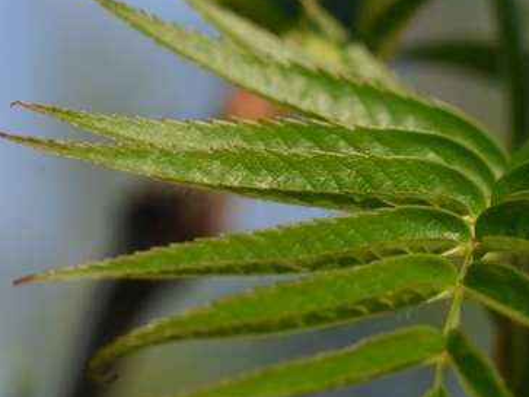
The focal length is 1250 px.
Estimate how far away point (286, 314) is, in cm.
11.4
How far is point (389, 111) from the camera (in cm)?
13.6
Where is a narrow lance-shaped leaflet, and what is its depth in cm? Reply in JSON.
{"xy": [287, 247], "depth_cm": 11.4}
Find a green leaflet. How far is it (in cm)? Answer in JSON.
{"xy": [283, 174], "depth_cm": 11.4}
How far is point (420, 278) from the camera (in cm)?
12.1
